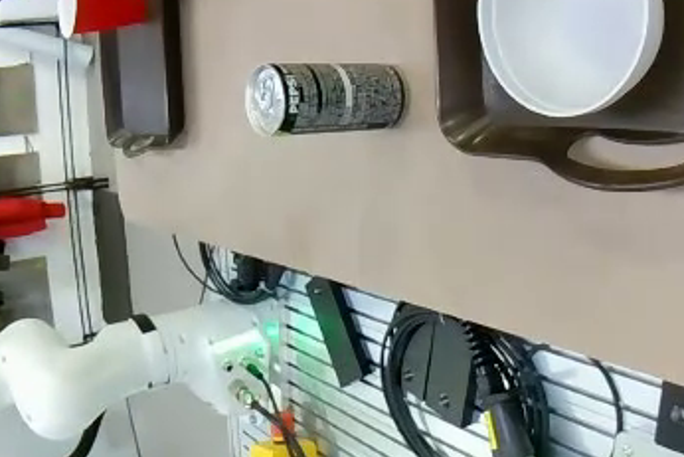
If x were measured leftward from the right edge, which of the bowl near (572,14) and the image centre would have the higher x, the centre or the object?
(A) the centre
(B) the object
A
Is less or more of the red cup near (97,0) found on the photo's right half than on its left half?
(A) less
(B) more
A
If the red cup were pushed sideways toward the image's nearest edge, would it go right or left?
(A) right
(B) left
B
